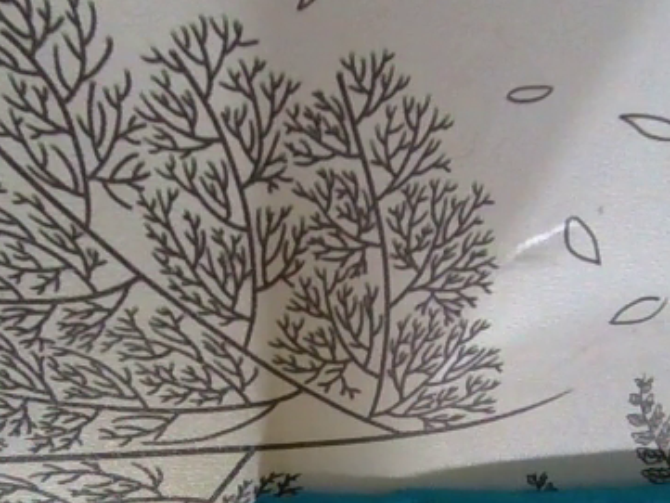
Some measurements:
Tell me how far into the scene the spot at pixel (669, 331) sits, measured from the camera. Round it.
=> Estimated at 9 cm.
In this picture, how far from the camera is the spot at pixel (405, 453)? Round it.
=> 9 cm or so.
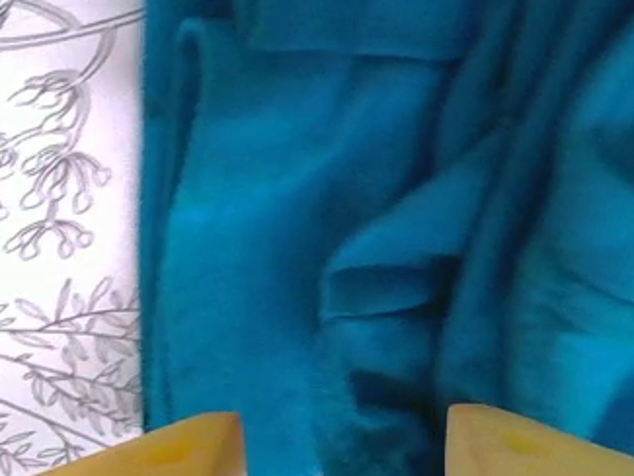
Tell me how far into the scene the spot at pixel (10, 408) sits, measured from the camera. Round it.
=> Estimated at 16 cm.
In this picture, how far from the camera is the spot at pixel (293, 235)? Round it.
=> 15 cm or so.
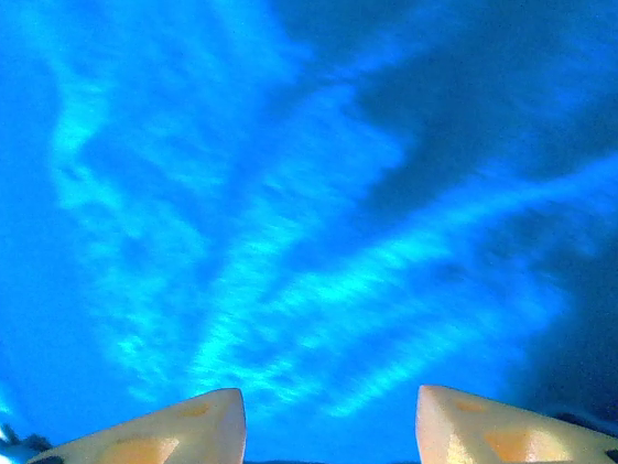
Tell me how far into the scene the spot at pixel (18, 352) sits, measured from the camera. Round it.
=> Estimated at 29 cm.
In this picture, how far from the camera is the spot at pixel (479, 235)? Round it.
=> 10 cm or so.
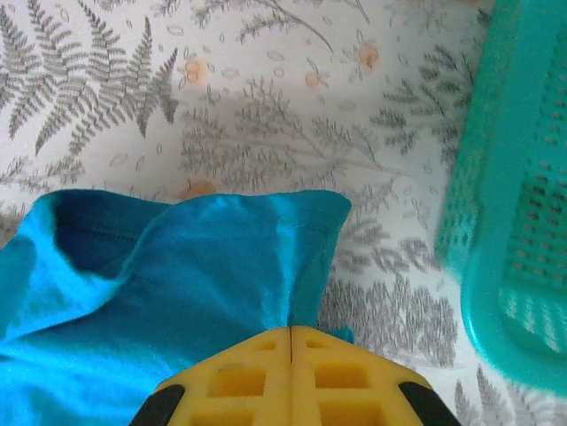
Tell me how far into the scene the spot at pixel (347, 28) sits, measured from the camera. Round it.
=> Estimated at 23 cm.
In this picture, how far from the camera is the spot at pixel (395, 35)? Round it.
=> 24 cm or so.
